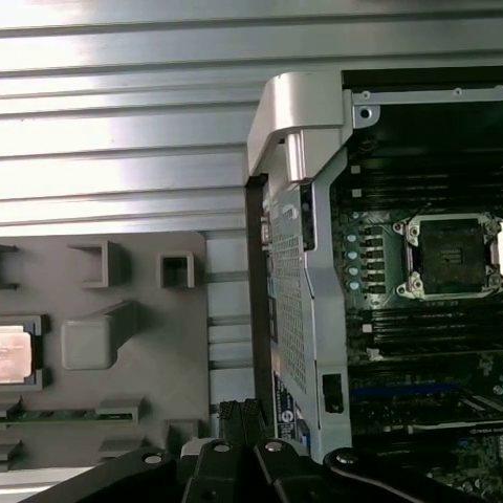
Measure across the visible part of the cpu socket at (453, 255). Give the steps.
True span ≈ 7.9 cm
Endpoints: (405, 258), (492, 254)
Span in pixels = √((492 − 405)² + (258 − 254)²) = 87 px
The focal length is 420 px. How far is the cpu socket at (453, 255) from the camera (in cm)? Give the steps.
Distance = focal length × true span / span in pixels = 420 × 7.9 / 87 = 38.1 cm
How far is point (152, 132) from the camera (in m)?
0.386
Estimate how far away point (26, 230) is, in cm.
38.2
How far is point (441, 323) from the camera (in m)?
0.367
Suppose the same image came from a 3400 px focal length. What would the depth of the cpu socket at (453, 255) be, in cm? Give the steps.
Distance = focal length × true span / span in pixels = 3400 × 7.9 / 87 = 308.7 cm
